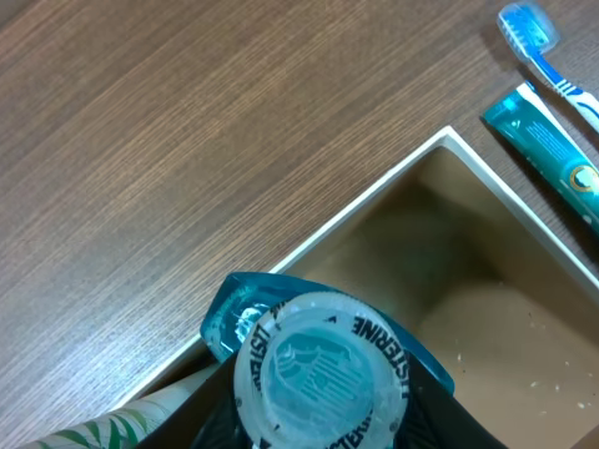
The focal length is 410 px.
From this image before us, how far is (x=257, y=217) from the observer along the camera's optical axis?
27.4 cm

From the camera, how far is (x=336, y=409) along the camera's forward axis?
0.07 m

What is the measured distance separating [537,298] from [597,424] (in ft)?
0.26

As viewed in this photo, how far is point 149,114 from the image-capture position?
295mm

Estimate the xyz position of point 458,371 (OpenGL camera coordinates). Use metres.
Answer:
(0.098, -0.090, -0.241)

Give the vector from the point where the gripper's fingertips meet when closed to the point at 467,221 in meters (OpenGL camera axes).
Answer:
(0.100, 0.036, -0.152)

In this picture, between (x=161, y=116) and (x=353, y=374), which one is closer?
(x=353, y=374)

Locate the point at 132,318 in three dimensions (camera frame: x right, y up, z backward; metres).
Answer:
(-0.113, -0.064, -0.284)

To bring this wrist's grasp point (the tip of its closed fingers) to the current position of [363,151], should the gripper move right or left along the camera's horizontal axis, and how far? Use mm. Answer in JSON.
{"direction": "right", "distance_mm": 37}

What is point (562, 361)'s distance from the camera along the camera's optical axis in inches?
9.09

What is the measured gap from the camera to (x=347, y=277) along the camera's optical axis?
0.26 metres

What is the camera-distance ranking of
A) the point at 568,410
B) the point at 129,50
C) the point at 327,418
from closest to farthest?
the point at 327,418
the point at 568,410
the point at 129,50

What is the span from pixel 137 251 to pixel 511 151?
0.843 ft

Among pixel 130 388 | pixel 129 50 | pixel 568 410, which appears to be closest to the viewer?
pixel 568 410

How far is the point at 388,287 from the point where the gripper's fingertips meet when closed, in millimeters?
166

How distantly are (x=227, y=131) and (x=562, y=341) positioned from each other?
252mm

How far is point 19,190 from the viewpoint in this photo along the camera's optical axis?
0.31m

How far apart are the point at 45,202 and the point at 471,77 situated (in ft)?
1.01

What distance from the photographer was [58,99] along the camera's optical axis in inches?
12.18

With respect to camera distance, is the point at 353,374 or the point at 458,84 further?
the point at 458,84

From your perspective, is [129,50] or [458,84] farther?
[129,50]

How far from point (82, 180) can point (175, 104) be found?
86mm

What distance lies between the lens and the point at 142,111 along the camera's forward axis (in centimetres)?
29.6

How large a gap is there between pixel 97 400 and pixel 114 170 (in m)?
0.16

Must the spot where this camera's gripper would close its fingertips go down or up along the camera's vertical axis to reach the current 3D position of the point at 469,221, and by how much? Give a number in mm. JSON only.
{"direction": "up", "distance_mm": 36}

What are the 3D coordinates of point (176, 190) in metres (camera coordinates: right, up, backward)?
(-0.084, 0.024, -0.286)

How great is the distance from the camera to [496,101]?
0.827 ft
